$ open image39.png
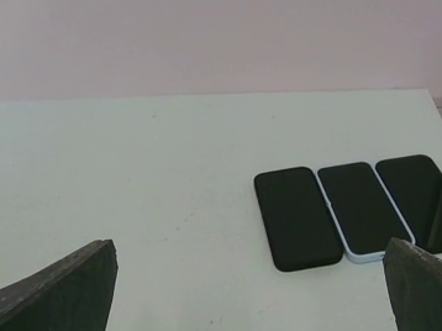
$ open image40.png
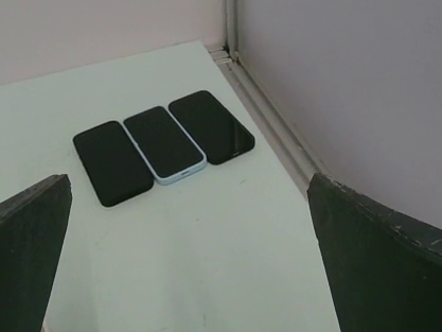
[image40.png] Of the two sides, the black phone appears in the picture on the left.
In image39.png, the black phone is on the right.
